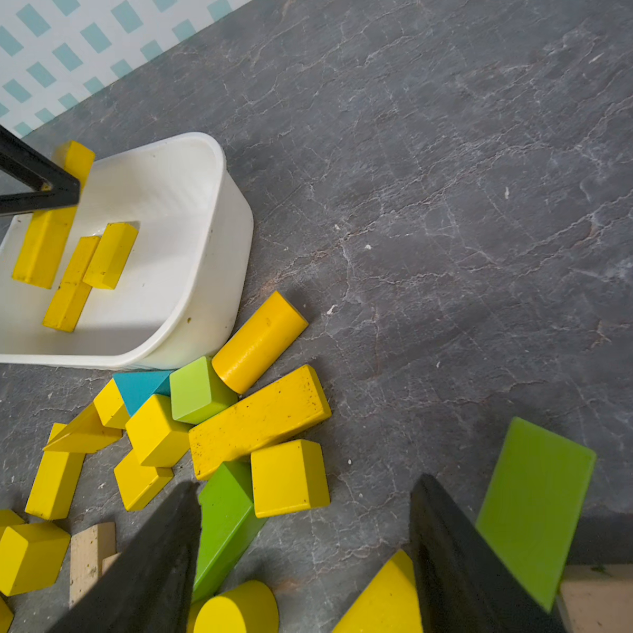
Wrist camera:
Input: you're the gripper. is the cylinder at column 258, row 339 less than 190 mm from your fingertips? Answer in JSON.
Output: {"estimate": true}
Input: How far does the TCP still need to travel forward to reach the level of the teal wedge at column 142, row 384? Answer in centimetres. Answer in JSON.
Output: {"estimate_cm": 13.2}
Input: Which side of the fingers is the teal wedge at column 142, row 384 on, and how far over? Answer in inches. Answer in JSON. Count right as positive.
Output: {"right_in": -4.3}
